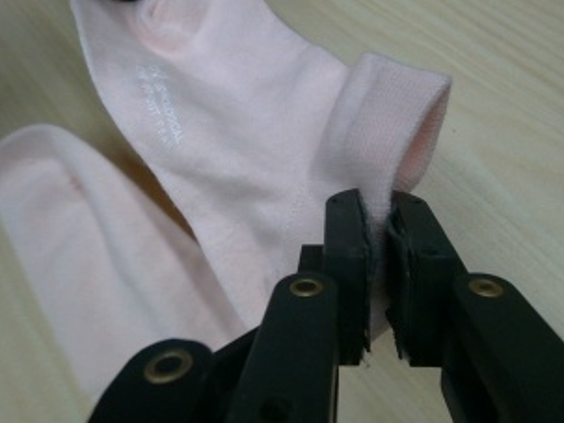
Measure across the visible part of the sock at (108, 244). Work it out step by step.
Physical size: about 7.4 cm
Endpoints: (30, 283), (165, 216)
Size in the image = sqrt((165 - 30)^2 + (283 - 216)^2) = 151 px
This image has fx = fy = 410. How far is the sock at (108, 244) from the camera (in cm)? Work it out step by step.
Depth = focal length * physical size / size in the image = 410 * 7.4 / 151 = 20.1 cm
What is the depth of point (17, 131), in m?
0.228
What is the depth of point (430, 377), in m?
0.162
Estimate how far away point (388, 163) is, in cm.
9.5
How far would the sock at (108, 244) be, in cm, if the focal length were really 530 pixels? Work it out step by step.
Depth = focal length * physical size / size in the image = 530 * 7.4 / 151 = 26.0 cm
